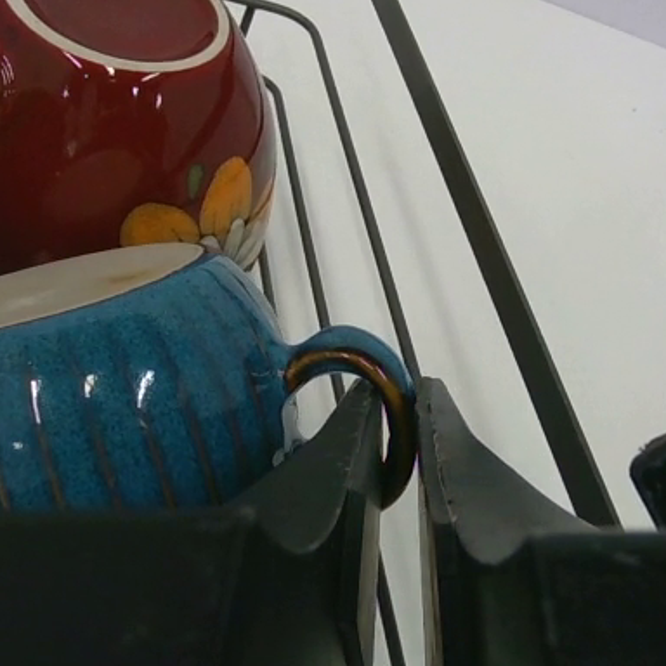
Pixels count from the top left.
[request] Should a centred tool travel towards or away from the left side of the frame to grab the red cup at (x=82, y=113)?
[reply] towards
[request] From the camera's view, does the blue cup at (x=125, y=377) add to the count of things on the gripper's right side?
[reply] no
